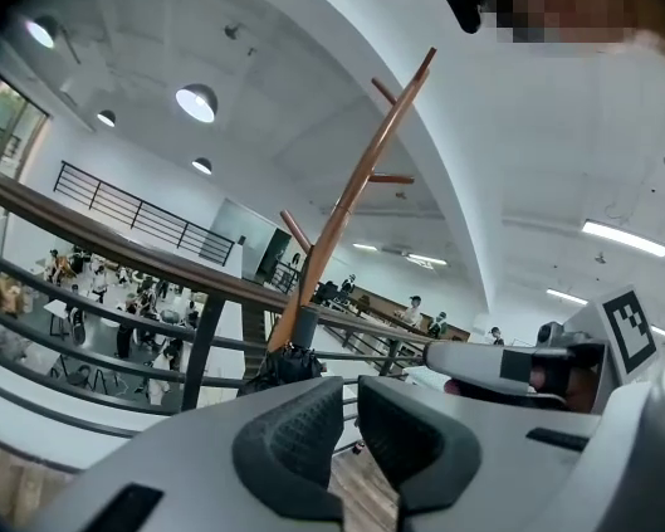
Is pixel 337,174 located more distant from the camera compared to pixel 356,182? Yes.
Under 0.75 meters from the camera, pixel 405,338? No.
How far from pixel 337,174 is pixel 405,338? Roughly 4.06 meters.
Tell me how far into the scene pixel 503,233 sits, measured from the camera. Roughly 2.90 meters.
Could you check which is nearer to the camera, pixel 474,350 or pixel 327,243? Pixel 474,350.
